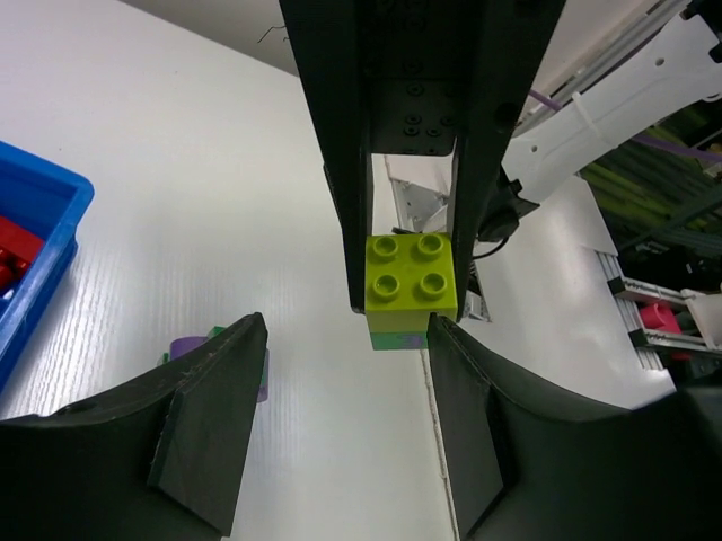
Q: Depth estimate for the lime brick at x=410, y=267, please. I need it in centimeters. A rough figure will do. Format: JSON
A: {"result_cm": 16}
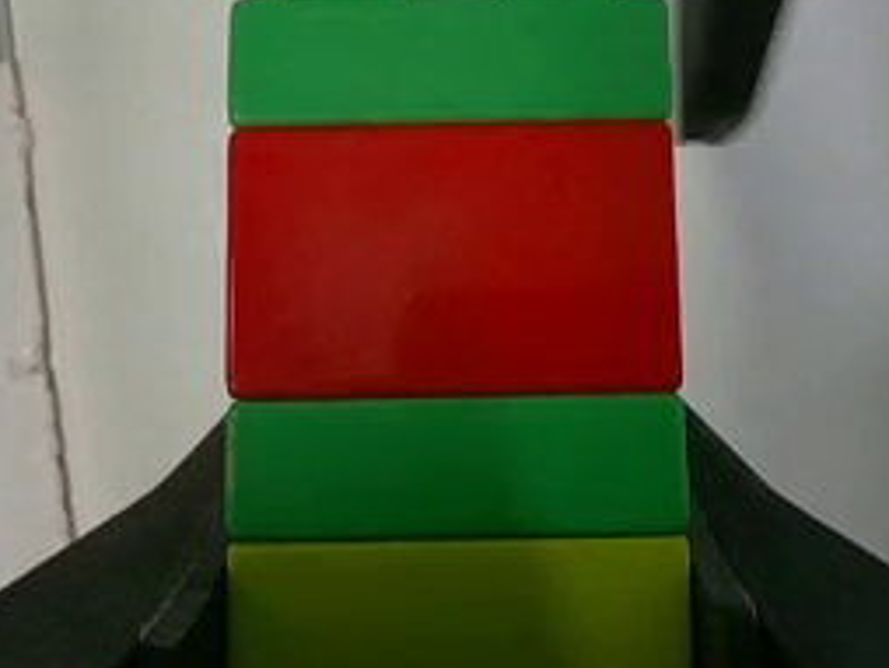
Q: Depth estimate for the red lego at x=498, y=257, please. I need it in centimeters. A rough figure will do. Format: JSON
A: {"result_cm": 9}
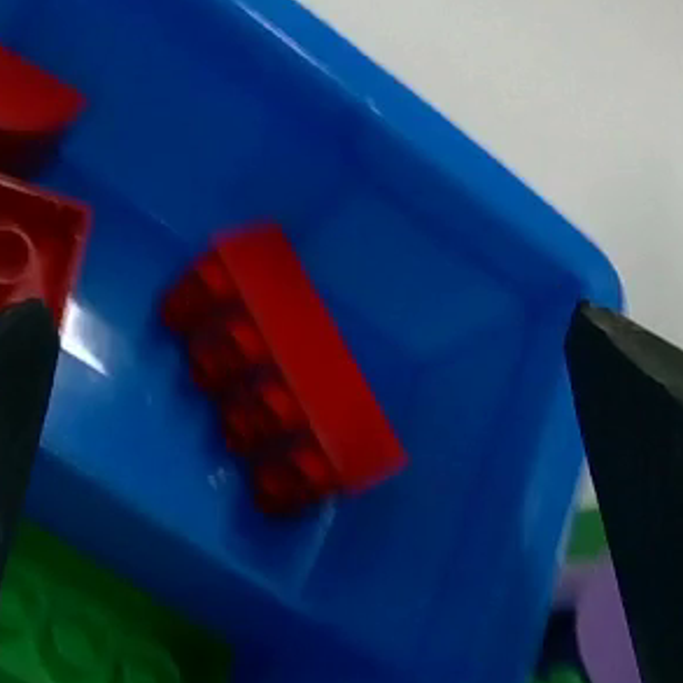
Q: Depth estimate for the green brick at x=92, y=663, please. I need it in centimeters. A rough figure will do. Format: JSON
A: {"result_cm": 17}
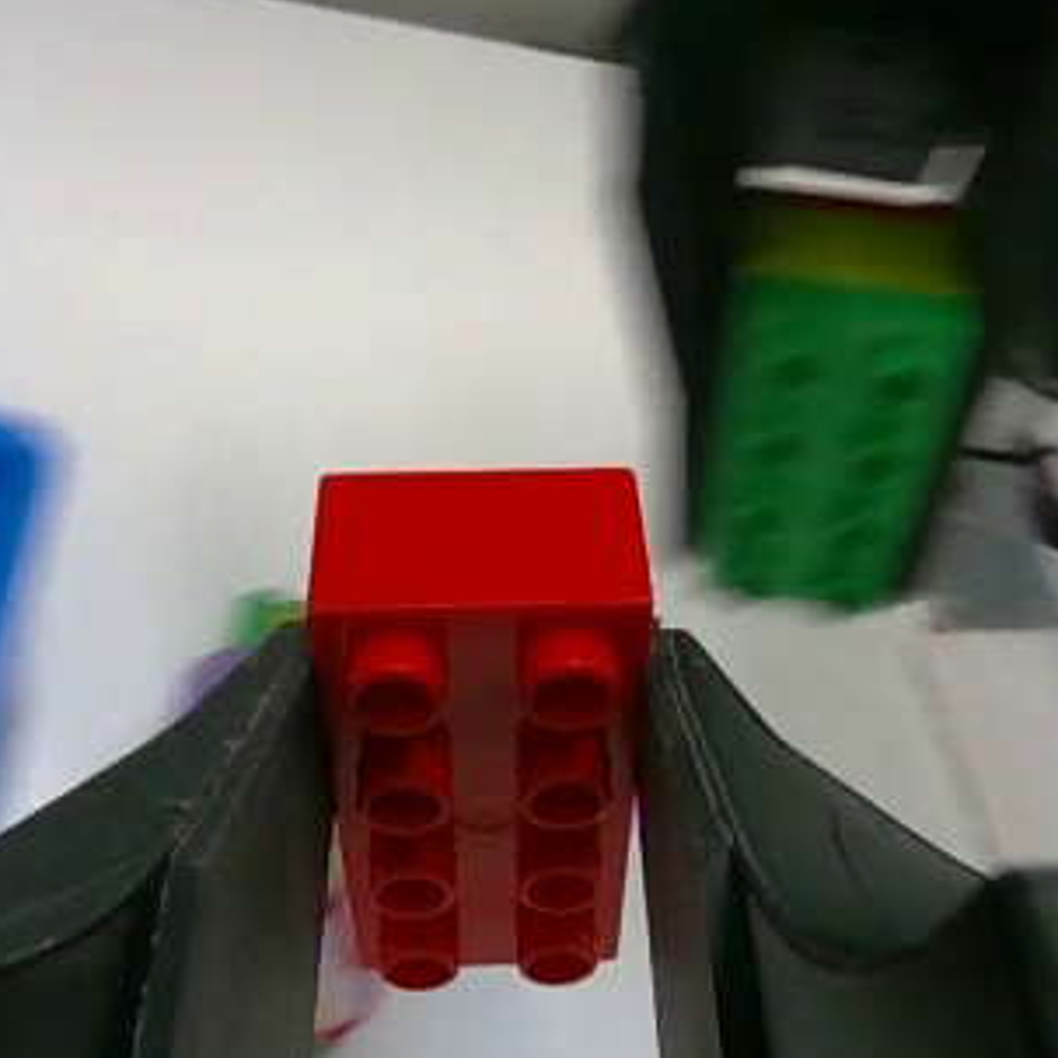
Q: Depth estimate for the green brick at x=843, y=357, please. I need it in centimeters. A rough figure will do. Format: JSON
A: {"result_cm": 21}
